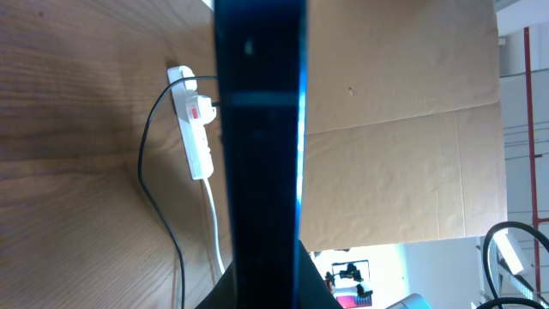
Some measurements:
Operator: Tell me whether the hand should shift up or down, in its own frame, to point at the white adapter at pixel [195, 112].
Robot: The gripper should go down.
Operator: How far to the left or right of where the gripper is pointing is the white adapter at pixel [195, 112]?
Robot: Looks like 5.6 inches left.
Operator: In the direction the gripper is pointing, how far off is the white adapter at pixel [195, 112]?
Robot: Approx. 15.6 inches.
